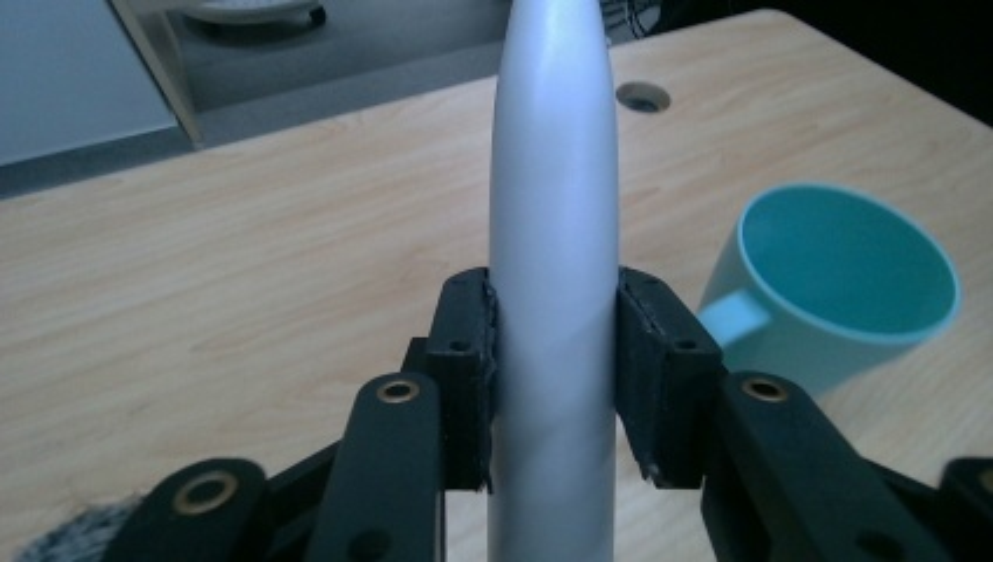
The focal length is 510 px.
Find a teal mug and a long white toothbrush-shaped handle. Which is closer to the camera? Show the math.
Teal mug: at (834, 286), depth ≈ 25.8 cm
Long white toothbrush-shaped handle: at (553, 235), depth ≈ 8.8 cm
Compare the depths: 8.8 < 25.8
Answer: long white toothbrush-shaped handle
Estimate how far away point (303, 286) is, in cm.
31.5
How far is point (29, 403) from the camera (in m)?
0.27
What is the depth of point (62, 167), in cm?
119.3
